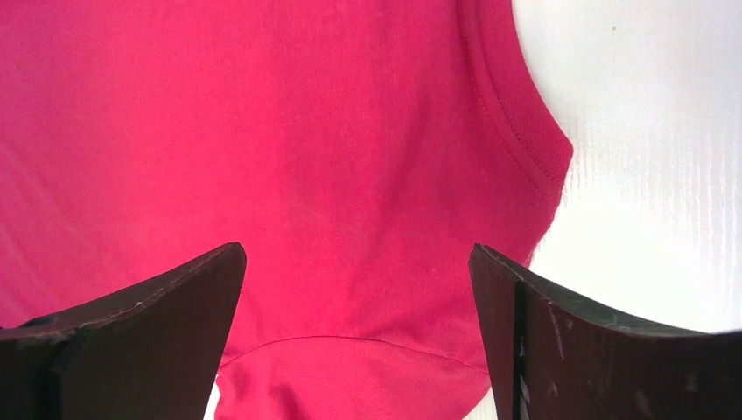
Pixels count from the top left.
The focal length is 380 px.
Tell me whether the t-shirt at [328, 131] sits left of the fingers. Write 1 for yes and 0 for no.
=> 1
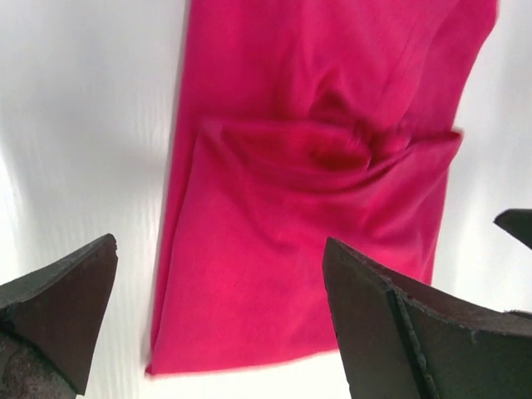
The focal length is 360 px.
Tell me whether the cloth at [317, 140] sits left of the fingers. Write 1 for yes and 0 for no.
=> 0
